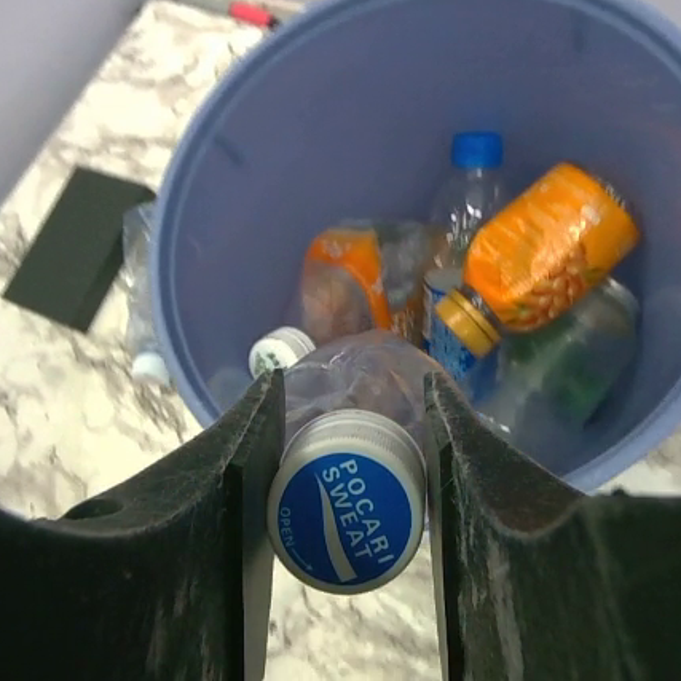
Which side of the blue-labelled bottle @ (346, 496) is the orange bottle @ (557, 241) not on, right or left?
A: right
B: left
B
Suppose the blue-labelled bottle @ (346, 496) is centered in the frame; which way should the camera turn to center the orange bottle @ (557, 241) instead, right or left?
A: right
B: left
A
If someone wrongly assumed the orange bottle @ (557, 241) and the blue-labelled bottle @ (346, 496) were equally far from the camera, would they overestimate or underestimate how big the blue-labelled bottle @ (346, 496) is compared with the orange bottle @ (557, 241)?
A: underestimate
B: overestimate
B
